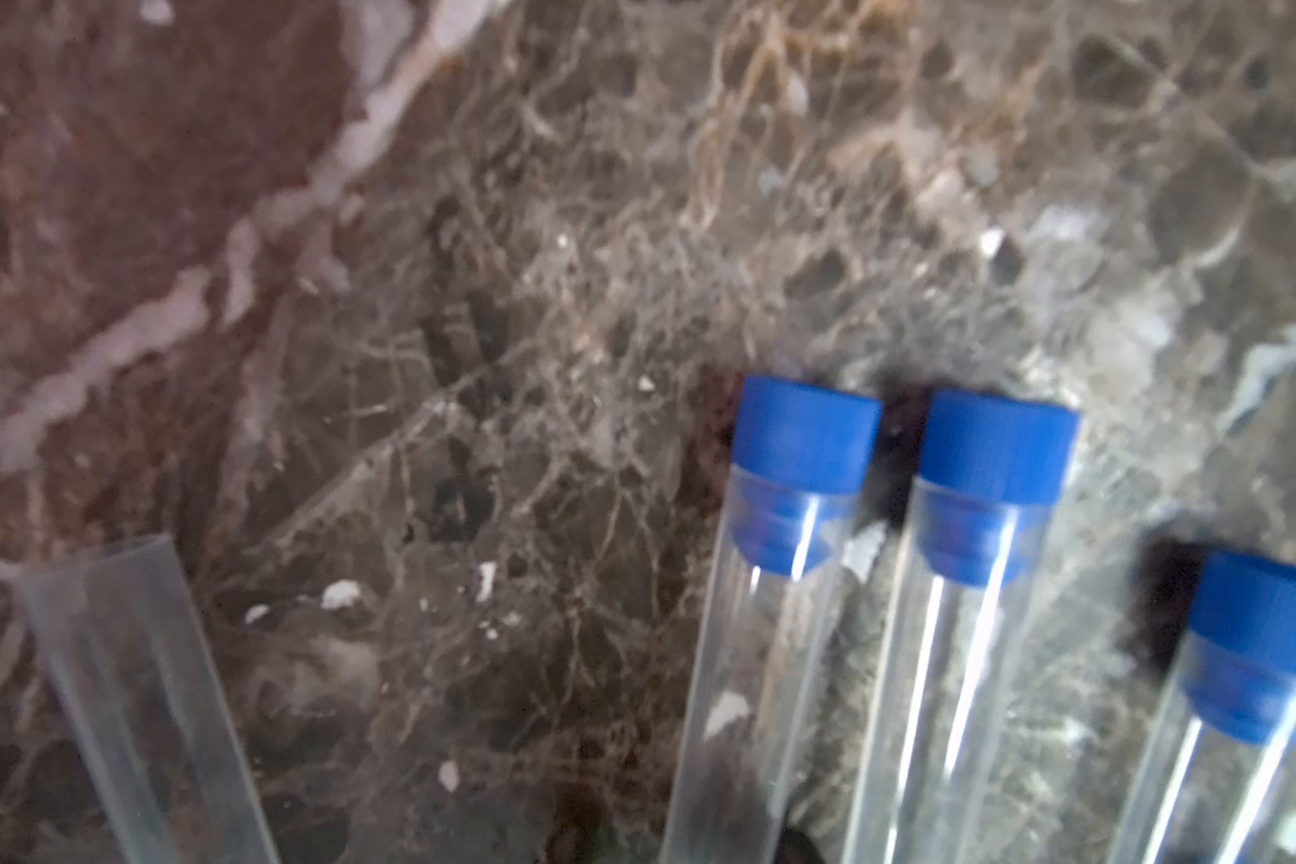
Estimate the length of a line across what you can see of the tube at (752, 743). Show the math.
Physical size ≈ 1.6 cm
Edge pixels: (684, 728), (795, 753)
Apparent size = √((795 − 684)² + (753 − 728)²) = 114 px
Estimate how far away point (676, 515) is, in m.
0.085
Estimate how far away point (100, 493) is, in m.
0.085
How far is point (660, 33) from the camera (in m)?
0.073
